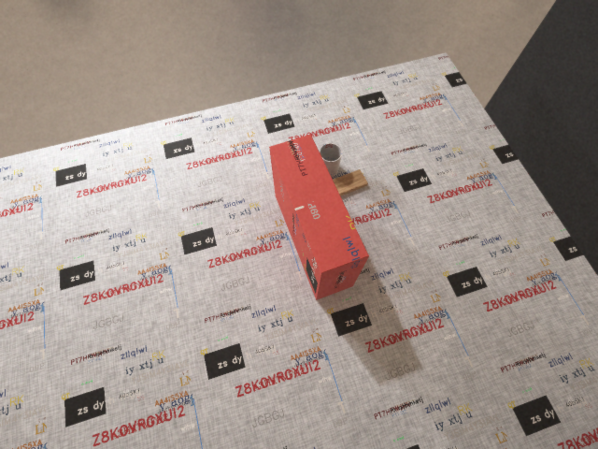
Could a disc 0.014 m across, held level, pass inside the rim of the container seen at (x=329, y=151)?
Yes
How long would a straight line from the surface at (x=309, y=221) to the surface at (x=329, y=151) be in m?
Approx. 0.198 m
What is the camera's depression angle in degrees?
Approx. 66 degrees
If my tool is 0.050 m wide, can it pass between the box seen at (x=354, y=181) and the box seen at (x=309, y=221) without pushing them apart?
No
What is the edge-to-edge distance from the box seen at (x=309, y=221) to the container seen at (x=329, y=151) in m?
Approx. 0.028 m
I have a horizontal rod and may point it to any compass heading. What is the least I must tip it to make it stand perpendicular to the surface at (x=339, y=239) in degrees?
Approx. 90 degrees
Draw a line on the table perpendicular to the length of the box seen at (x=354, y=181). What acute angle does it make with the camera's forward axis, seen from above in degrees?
Approx. 23 degrees
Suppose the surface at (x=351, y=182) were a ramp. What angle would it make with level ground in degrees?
Approx. 1 degree
